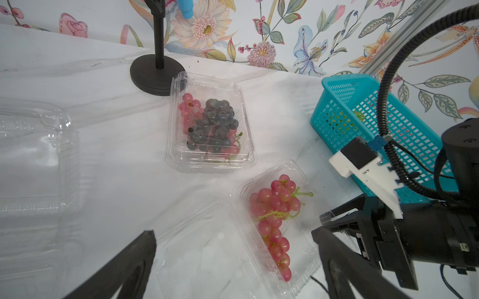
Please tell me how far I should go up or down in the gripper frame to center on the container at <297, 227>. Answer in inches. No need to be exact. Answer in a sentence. For the arm to point straight at the container at <297, 227>, its up/down shift in the end effector's frame is 6 in down.
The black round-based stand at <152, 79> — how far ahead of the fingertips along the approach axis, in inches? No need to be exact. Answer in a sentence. The axial distance from the jaws to the black round-based stand at <152, 79> is 11 in.
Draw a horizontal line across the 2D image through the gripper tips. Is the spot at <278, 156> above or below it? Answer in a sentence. The spot at <278, 156> appears above the gripper tips in the 2D image.
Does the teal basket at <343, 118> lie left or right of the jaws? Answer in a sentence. Aligning the TCP with the teal basket at <343, 118> requires a shift to the right.
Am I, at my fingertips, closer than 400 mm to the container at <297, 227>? Yes.
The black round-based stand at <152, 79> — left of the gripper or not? Yes.
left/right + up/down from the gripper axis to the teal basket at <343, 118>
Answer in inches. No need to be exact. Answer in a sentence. The sideways and vertical offset from the gripper's axis to the teal basket at <343, 118> is 9 in right and 1 in down.
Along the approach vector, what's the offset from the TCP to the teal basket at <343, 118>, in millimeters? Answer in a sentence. Measured along the approach axis, the fingertips are short of the teal basket at <343, 118> by 281 mm.
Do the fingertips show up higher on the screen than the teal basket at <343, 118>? No.
